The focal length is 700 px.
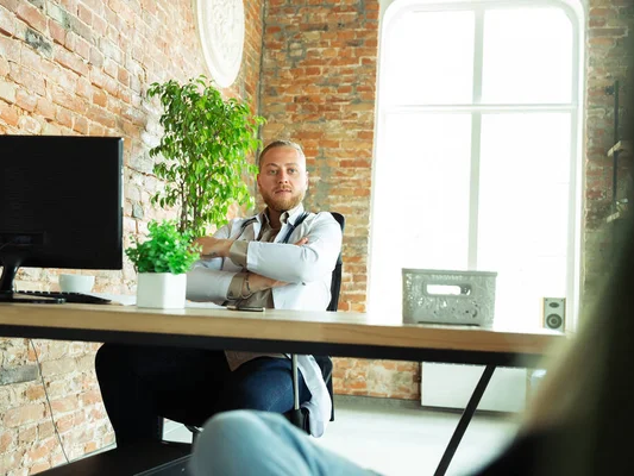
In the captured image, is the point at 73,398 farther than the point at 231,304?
Yes

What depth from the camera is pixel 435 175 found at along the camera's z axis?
19.6 ft

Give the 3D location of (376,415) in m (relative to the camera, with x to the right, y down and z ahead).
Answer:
(0.43, 1.29, 5.11)

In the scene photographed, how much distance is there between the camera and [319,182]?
18.9 ft

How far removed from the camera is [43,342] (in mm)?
2974

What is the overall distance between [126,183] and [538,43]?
3.90m

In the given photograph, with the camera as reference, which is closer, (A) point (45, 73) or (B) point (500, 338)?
(B) point (500, 338)

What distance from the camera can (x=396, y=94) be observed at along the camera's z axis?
6.05m

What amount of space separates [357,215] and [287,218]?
3152 mm

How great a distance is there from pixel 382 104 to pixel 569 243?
75.5 inches

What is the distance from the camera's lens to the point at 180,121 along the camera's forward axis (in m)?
3.81

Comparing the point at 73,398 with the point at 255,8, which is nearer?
the point at 73,398

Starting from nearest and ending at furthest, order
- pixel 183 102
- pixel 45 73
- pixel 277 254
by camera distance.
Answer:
1. pixel 277 254
2. pixel 45 73
3. pixel 183 102

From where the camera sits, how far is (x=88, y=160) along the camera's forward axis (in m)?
1.71

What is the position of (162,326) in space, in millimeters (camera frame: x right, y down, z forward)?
(-274, 157, 1239)

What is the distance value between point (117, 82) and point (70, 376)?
1.45 meters

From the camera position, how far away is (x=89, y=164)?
1.71m

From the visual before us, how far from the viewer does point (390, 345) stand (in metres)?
1.17

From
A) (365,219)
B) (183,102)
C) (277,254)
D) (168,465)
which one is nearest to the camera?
(168,465)

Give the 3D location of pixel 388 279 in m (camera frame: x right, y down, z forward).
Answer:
(0.60, 0.35, 5.94)

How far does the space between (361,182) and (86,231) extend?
13.5ft

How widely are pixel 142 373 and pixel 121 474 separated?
43 centimetres

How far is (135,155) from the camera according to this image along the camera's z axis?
3.70m
